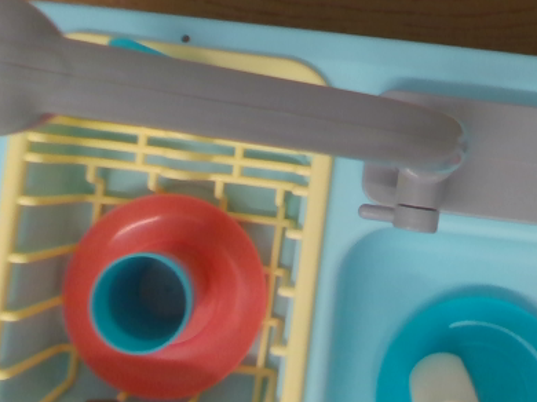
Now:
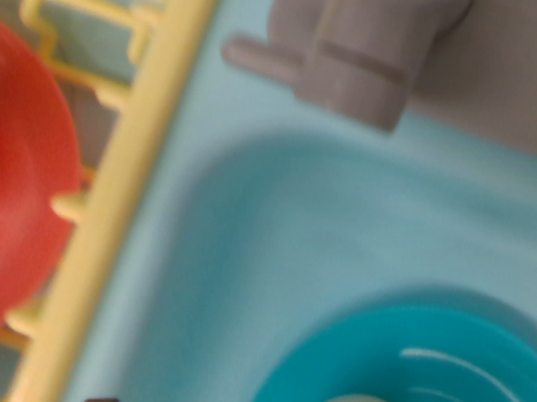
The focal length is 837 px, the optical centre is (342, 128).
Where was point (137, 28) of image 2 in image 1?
[278, 189]
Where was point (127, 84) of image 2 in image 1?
[270, 215]
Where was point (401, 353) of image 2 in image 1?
[450, 326]
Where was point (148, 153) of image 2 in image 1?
[317, 256]
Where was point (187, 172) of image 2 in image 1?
[336, 261]
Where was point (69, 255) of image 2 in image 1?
[293, 312]
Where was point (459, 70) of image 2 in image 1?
[453, 190]
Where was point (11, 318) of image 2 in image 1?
[272, 348]
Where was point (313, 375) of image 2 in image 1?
[407, 349]
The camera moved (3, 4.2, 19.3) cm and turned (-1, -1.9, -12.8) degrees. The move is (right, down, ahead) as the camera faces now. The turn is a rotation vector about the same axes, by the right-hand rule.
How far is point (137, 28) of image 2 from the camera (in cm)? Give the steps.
Match in image 1: (278, 189)
Lens distortion: small
Corrected for the turn = (278, 189) rotated by (1, 1.9, 12.8) degrees = (295, 162)
Shift in x = 295 − 137 = 158 px
Pixels from centre = 295 − 342 = -47 px
Depth = (focal length × move right − pixels from centre × move ahead) ÷ shift = (837 × 3 − (-47) × 19.3) ÷ 158 = (2511 − (-907.1)) ÷ 158 = 3418.1 ÷ 158 = 21.6 cm
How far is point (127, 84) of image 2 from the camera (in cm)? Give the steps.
Match in image 1: (270, 215)
Lens distortion: small
Corrected for the turn = (270, 215) rotated by (1, 1.9, 12.8) degrees = (282, 185)
Shift in x = 282 − 127 = 155 px
Pixels from centre = 282 − 342 = -60 px
Depth = (focal length × move right − pixels from centre × move ahead) ÷ shift = (837 × 3 − (-60) × 19.3) ÷ 155 = (2511 − (-1158)) ÷ 155 = 3669 ÷ 155 = 23.7 cm
